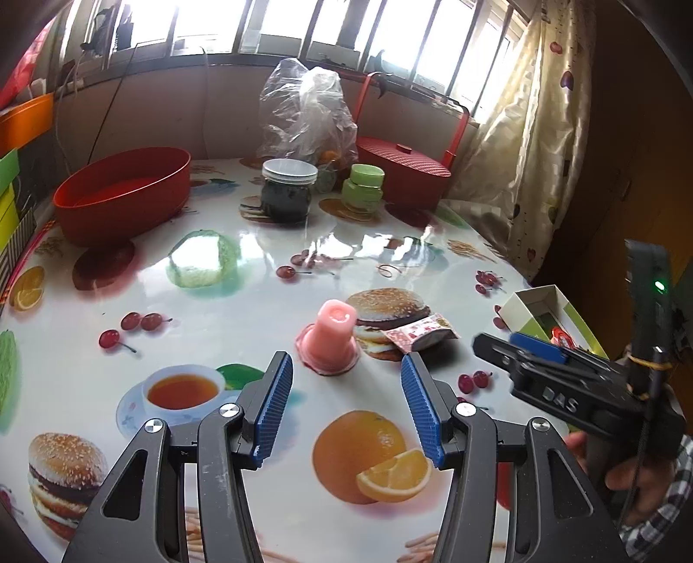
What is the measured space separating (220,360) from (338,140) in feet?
1.230

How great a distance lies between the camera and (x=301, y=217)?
33.5 centimetres

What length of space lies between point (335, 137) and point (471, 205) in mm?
483

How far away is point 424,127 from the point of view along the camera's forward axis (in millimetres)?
599

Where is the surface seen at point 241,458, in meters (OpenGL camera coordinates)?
(-0.030, -0.049, -0.062)

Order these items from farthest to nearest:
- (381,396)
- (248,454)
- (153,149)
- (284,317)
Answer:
(153,149)
(284,317)
(381,396)
(248,454)

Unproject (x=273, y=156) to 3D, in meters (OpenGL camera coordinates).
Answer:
(-0.106, 0.203, -0.355)

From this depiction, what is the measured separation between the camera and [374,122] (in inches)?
20.98

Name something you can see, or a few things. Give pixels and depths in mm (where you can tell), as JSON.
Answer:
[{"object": "white lid", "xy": [289, 169], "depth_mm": 297}, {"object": "pink jelly cup", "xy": [331, 336], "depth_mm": 172}, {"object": "fruit-printed table", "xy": [243, 295], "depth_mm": 218}, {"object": "red oval tub", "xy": [124, 195], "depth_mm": 190}, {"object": "clear plastic bag", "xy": [303, 113]}, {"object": "handle", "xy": [461, 133], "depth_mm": 453}]

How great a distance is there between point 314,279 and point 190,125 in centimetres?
42.9

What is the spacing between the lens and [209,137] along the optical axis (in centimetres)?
41.7

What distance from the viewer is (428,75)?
0.512m

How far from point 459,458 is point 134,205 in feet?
1.076

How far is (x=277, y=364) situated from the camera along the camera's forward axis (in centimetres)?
10.7

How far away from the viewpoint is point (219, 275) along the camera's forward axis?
0.742ft

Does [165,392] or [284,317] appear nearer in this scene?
[165,392]

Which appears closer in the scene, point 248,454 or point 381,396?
point 248,454

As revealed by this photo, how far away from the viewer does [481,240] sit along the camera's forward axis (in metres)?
0.440
